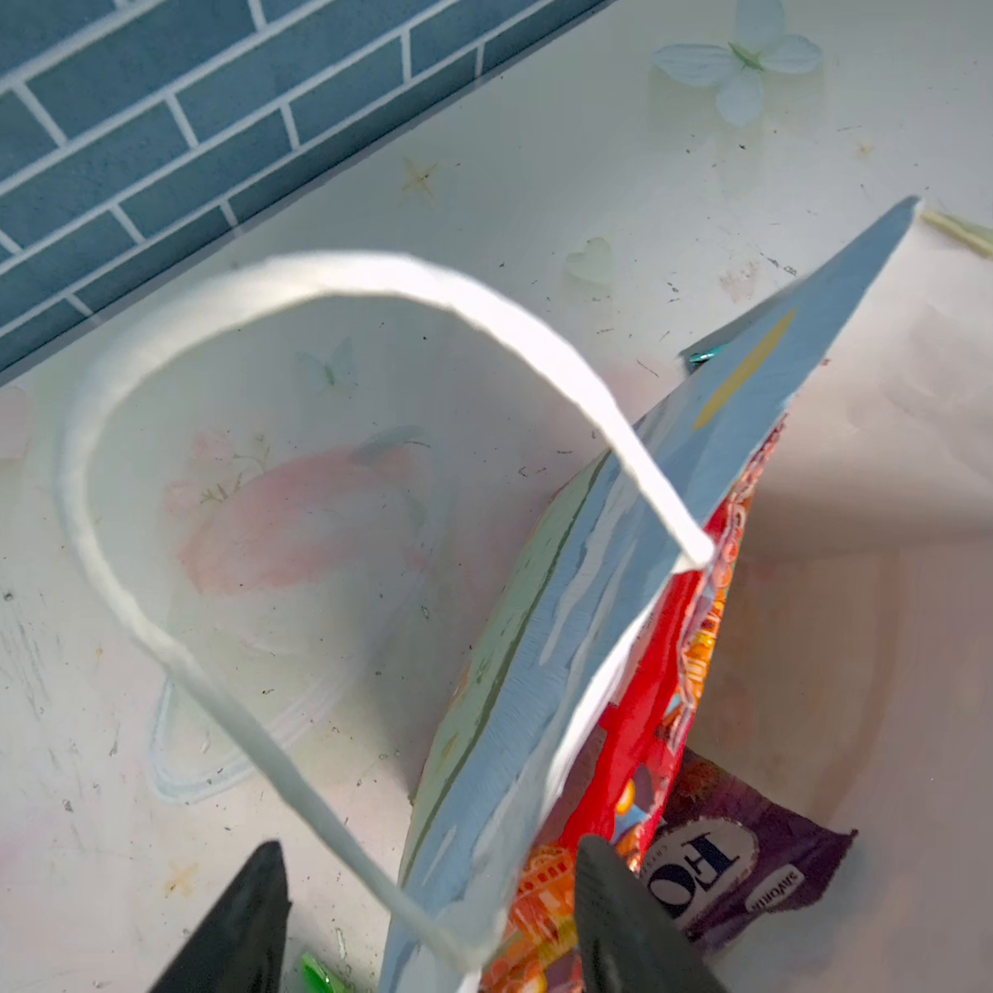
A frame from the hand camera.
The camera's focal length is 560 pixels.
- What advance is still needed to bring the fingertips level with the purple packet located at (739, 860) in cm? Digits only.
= 7.6
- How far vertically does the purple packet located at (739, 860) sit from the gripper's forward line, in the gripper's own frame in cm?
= down 11.5
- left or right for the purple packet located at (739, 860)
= right
